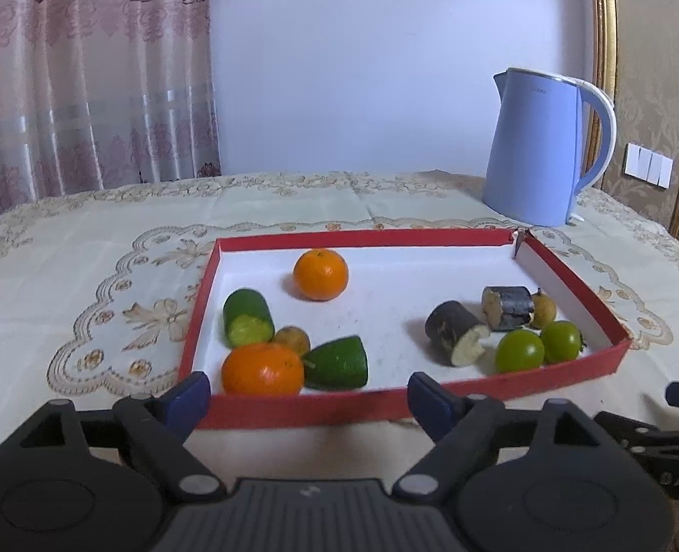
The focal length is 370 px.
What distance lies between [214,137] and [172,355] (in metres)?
1.206

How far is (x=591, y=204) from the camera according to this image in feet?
2.090

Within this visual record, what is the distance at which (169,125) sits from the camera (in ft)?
3.549

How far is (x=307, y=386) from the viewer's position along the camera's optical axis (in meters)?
0.216

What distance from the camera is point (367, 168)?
1181 mm

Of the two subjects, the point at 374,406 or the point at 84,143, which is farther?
the point at 84,143

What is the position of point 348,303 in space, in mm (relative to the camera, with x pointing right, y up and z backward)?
(7, -22, -301)

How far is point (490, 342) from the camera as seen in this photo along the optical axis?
268mm

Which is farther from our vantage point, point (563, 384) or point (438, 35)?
point (438, 35)

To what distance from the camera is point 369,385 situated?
0.743ft

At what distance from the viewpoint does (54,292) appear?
11.58 inches

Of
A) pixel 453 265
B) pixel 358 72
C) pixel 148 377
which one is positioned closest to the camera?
pixel 148 377

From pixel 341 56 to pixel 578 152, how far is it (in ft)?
2.703

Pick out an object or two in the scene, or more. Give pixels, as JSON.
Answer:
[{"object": "red tray", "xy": [479, 387]}]

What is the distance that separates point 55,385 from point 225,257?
18.7 centimetres

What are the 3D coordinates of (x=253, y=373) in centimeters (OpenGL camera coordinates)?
(-4.4, -5.0, -18.4)

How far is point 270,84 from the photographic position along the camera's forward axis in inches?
43.99

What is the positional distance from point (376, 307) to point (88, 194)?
584 mm
